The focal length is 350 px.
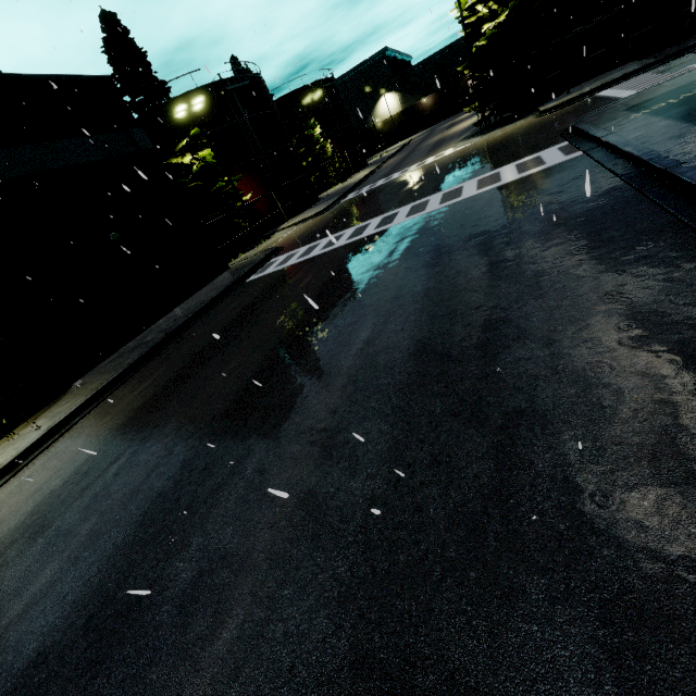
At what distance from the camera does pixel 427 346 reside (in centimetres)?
569

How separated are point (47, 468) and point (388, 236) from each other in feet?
39.4

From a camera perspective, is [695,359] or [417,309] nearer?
[695,359]

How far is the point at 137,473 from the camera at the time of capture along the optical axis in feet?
20.8

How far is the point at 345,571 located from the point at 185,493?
3.16 m

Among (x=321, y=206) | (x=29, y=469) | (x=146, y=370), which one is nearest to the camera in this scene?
(x=29, y=469)

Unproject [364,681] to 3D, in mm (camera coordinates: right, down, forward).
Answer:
(121, 2391, 2496)

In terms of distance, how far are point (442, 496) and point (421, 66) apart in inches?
3359

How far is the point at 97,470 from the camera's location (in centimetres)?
717

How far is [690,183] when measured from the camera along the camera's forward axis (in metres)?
5.86

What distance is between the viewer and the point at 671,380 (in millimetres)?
3383

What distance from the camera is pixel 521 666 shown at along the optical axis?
7.29ft

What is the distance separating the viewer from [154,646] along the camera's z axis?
3412 mm

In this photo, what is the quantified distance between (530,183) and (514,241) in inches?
178

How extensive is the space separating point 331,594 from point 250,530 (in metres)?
1.42

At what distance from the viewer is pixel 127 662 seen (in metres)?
3.39

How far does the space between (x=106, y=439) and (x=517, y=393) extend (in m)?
9.01

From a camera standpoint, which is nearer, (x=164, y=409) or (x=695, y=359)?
(x=695, y=359)

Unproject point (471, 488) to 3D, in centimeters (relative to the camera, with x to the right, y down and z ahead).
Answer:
(119, 135, 335)

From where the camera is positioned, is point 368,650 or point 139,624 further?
point 139,624

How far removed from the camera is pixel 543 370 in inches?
165

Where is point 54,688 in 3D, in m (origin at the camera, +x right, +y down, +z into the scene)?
(-2.95, 3.43, 3.50)

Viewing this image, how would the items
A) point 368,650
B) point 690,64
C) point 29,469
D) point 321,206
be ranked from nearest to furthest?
1. point 368,650
2. point 29,469
3. point 690,64
4. point 321,206
